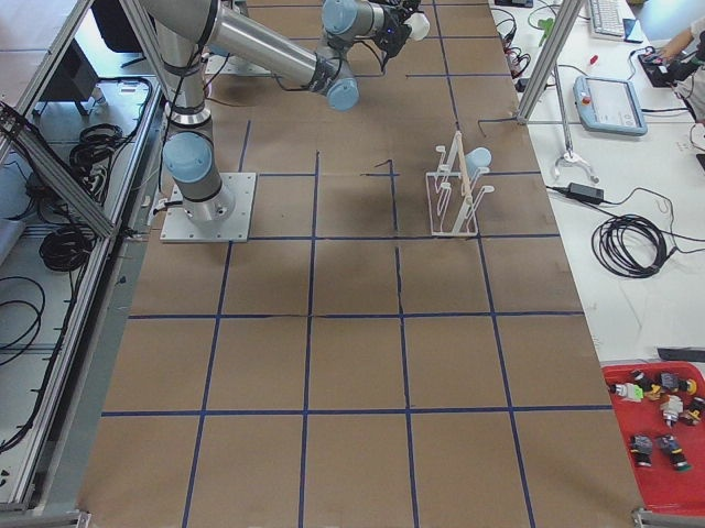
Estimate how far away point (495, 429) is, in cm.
92.0
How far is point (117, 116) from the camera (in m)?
2.398
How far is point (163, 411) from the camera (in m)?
0.948
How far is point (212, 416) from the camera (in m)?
0.943
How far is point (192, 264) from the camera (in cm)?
114.2
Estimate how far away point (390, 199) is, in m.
1.252
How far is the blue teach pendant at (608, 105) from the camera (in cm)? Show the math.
Edges: (575, 102), (641, 108)
Real span ≈ 23.6 cm
Apparent span = √((641 − 575)² + (108 − 102)²) = 66 px
Focal length ≈ 410 px
Depth = focal length × real span / apparent span = 410 × 23.6 / 66 = 146.6 cm
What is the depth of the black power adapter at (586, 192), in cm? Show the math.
Edges: (568, 187), (603, 196)
Real span ≈ 11.2 cm
Apparent span = √((603 − 568)² + (196 − 187)²) = 36 px
Depth = focal length × real span / apparent span = 410 × 11.2 / 36 = 127.6 cm
